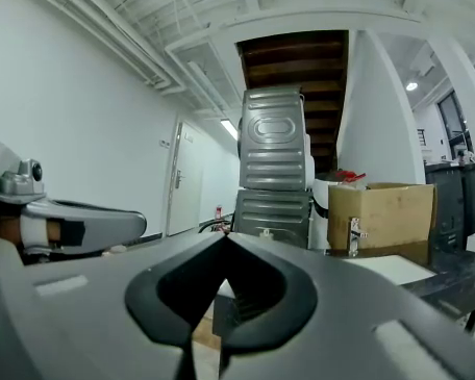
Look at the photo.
camera-to-spot at column 90, row 75 distance	0.93 meters
the spot at column 177, row 219 distance to camera	2.63 meters
Euclidean the spot at column 283, row 30–the spot at column 349, row 65	0.91 meters
the spot at column 349, row 65 camera range	1.25 meters
farther from lens, the spot at column 185, row 61 or the spot at column 153, row 203	the spot at column 153, row 203
farther object (the spot at column 283, row 30 | the spot at column 307, row 65)	the spot at column 307, row 65
